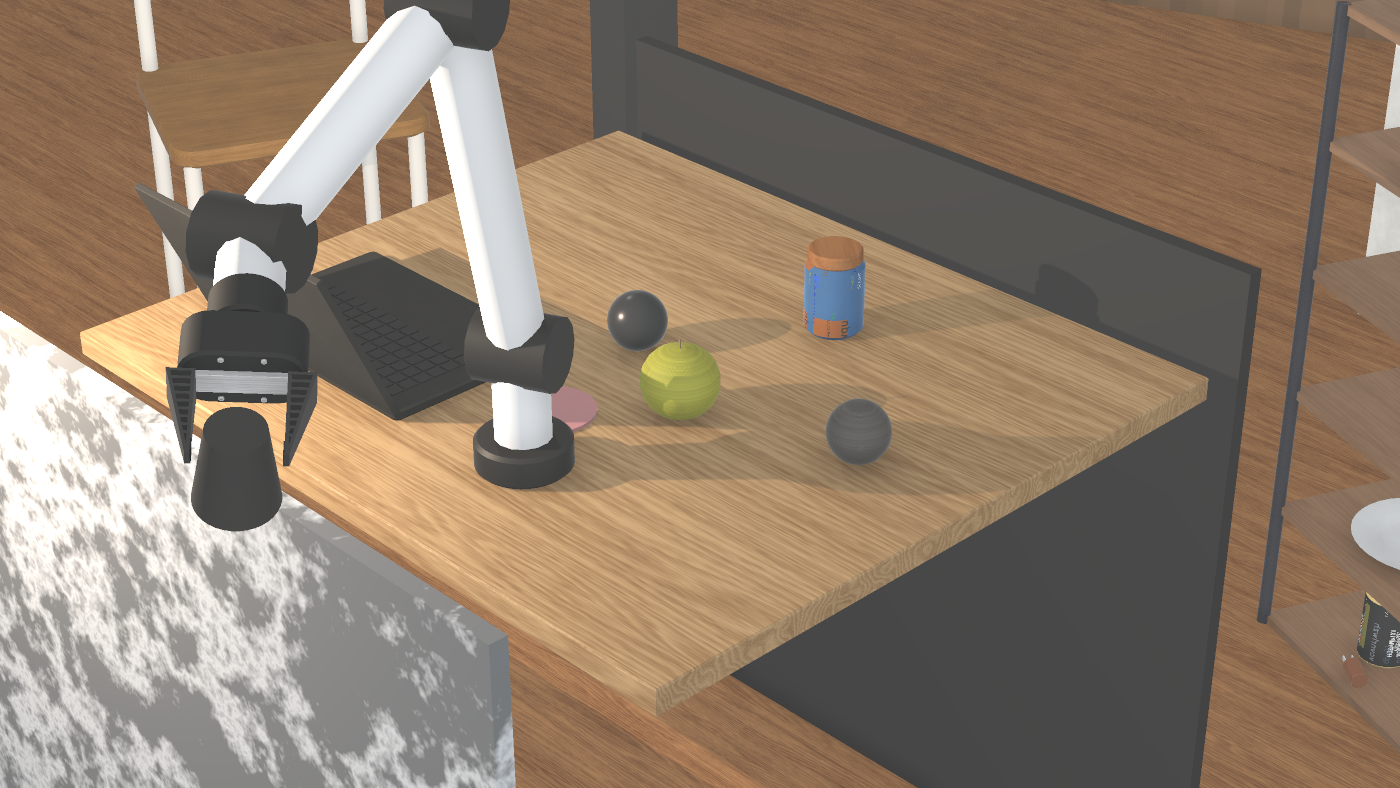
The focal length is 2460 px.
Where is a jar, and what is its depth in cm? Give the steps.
Position in the image: (834, 288)
Endpoints: (833, 339), (835, 236)
Size in the image = √((835 - 833)² + (339 - 236)²) = 103 px
Actual size ≈ 11.3 cm
Distance = focal length × actual size / size in the image = 2460 × 11.3 / 103 = 269.9 cm
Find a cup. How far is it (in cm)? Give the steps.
Position in the image: (236, 472)
Endpoints: (236, 407), (236, 530)
Size in the image = 530 - 407 = 123 px
Actual size ≈ 9.7 cm
Distance = focal length × actual size / size in the image = 2460 × 9.7 / 123 = 194.0 cm
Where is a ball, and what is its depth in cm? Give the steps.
Position in the image: (858, 431)
Endpoints: (859, 398), (859, 464)
Size in the image = 464 - 398 = 66 px
Actual size ≈ 6.6 cm
Distance = focal length × actual size / size in the image = 2460 × 6.6 / 66 = 246.0 cm
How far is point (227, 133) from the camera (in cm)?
409.7
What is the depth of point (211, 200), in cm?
207.2
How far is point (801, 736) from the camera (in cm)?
341.0
